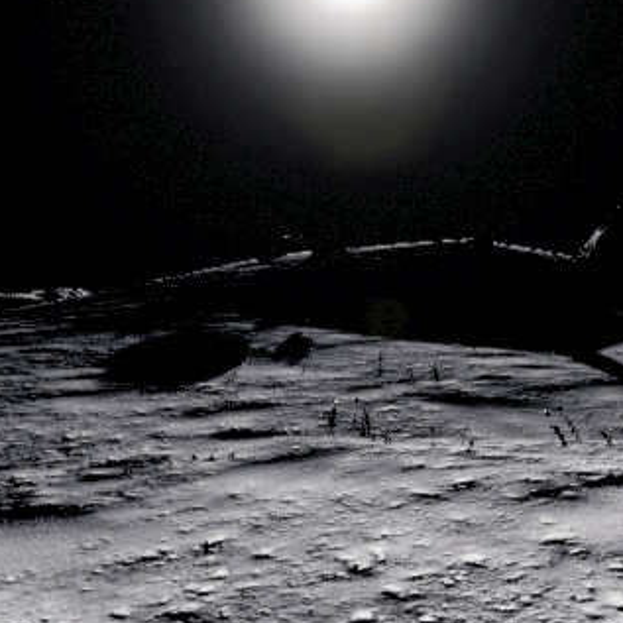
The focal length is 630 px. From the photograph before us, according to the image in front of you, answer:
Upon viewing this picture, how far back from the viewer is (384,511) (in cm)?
290

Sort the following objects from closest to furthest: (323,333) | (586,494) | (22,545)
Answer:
(586,494) < (22,545) < (323,333)

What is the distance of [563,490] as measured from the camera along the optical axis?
284 centimetres

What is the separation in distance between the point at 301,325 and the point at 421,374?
496cm

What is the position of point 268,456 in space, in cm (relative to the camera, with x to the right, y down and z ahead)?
(-30, 106, 447)

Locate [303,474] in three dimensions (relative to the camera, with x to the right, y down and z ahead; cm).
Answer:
(-4, 103, 383)

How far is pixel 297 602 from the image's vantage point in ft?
6.80

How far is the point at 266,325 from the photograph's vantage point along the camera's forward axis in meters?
12.4

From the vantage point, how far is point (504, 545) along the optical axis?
229cm

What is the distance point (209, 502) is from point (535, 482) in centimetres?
179

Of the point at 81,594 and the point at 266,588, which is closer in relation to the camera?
the point at 266,588

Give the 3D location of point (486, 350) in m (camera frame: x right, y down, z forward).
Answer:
(2.60, 0.61, 9.04)

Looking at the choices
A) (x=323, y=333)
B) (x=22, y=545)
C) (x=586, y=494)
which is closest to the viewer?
(x=586, y=494)

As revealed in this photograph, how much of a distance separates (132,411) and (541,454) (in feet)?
13.9

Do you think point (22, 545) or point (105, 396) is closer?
point (22, 545)

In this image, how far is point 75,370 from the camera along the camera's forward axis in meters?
9.41

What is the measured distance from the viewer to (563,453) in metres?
4.01

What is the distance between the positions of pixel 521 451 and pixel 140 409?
4033 mm

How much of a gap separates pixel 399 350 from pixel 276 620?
7.30 m

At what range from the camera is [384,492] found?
3223mm

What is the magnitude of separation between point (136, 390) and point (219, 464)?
3.51m

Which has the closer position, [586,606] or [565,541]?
[586,606]

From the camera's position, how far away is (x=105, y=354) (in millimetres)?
10674
